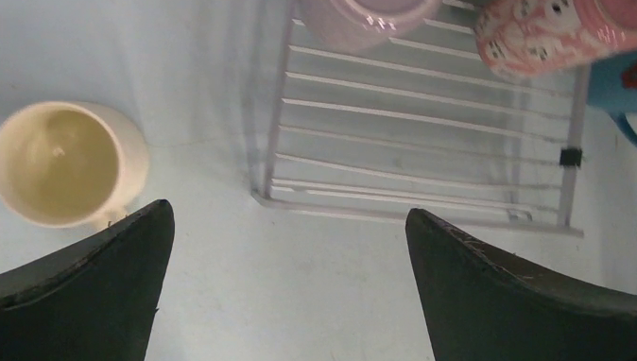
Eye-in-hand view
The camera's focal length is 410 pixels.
Is it the case that the spot at pixel (521,82) is closer to the camera than the cream mug seen at (60,163)? Return a boolean. -> False
Which is the more distant of the spot at pixel (100,269) and the spot at pixel (243,152)? -> The spot at pixel (243,152)
From this vantage point, how far off is the spot at pixel (309,238)? -> Roughly 41.6cm
Which of the two, the spot at pixel (503,247) or the spot at pixel (564,359), is further from the camera? -> The spot at pixel (503,247)
What's the camera's distance to the spot at pixel (636,240)? -> Roughly 52.5cm
